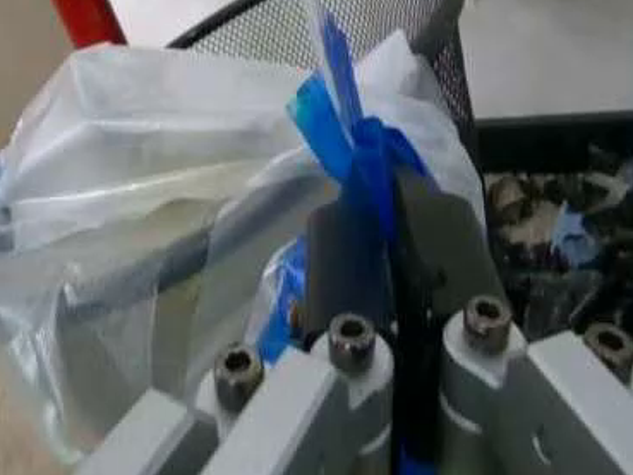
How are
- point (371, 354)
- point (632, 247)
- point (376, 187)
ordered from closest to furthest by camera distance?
1. point (371, 354)
2. point (376, 187)
3. point (632, 247)

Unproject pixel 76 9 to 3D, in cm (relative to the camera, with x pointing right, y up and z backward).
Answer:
(-42.8, 30.6, -96.9)

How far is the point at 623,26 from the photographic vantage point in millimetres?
446

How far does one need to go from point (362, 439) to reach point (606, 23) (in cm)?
46.5

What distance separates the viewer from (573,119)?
51.0 centimetres

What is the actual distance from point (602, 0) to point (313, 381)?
0.47 meters

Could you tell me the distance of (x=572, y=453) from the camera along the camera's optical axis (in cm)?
7.1

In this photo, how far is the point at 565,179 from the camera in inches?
20.83

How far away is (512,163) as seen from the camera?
0.57m

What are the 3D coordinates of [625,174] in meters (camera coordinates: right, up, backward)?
(0.273, 0.042, -0.484)

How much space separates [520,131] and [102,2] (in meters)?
0.74

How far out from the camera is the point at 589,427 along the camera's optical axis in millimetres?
67

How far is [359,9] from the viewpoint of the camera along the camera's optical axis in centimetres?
31.9

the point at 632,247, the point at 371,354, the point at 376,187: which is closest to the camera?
the point at 371,354

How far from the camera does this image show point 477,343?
87 millimetres

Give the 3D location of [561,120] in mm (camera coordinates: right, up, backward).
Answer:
(232, 83, -518)

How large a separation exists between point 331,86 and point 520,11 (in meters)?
0.43

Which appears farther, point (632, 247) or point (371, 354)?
point (632, 247)

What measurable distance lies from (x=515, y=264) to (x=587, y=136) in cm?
11.7

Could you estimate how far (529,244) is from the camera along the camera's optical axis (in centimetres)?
50.0

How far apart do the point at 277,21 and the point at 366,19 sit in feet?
0.20

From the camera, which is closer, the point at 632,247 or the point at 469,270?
the point at 469,270
